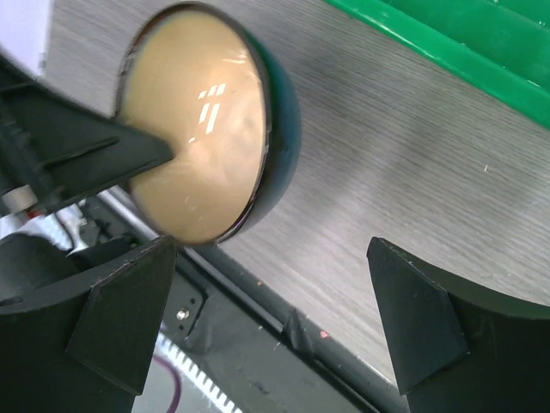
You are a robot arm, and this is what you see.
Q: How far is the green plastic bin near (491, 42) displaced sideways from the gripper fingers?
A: Probably 12.6 cm to the right.
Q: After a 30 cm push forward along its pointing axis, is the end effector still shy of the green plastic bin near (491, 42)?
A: nope
